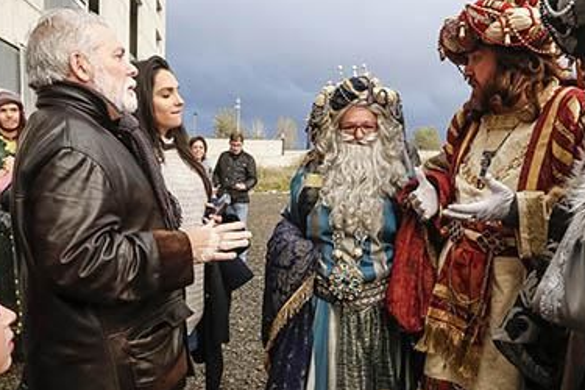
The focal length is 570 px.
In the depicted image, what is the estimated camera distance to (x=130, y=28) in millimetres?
24679

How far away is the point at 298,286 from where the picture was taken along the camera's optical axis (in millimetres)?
2710

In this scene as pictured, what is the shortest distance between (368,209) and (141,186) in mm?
1120

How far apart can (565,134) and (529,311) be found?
69cm

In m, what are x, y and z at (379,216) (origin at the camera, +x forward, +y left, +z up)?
(2.68, -0.41, -0.10)

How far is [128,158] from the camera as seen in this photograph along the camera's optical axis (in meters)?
1.98

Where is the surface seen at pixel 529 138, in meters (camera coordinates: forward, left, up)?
(2.29, -0.95, 0.22)

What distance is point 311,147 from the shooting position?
9.54 feet

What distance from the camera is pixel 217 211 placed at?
2484 mm

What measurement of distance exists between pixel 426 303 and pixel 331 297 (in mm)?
438

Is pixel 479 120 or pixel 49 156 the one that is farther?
pixel 479 120

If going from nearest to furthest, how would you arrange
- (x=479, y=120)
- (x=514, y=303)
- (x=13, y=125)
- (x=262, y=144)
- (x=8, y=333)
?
(x=8, y=333)
(x=514, y=303)
(x=479, y=120)
(x=13, y=125)
(x=262, y=144)

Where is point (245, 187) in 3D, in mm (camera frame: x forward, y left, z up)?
(11163, 912, 120)

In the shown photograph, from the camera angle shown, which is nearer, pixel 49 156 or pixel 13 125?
pixel 49 156

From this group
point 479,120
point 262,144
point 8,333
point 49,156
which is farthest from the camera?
point 262,144

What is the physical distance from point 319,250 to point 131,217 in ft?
3.49

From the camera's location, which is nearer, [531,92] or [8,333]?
[8,333]

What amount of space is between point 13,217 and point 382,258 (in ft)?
5.20

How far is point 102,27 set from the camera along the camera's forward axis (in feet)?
6.64

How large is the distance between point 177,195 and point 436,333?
1.51 meters

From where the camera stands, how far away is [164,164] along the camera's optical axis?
3.00 metres

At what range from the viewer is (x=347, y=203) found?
2663 mm

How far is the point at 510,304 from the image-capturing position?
2.24m
